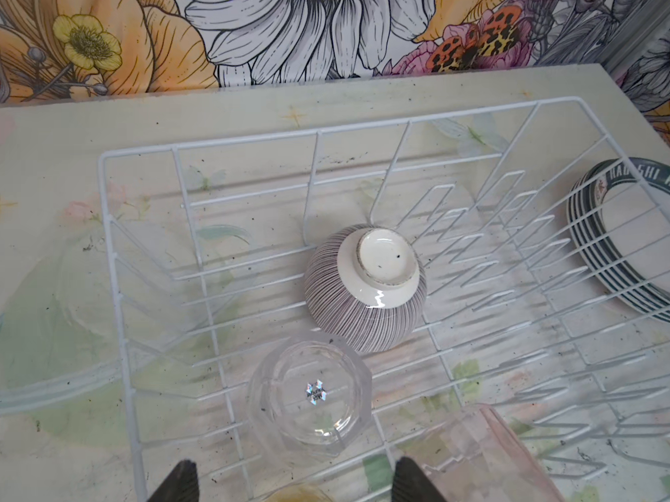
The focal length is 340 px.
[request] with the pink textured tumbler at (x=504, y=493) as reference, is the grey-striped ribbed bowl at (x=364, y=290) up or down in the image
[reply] Up
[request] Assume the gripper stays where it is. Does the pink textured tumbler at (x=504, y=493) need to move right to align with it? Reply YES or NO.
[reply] NO
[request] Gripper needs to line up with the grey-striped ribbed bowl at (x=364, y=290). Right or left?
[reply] Right
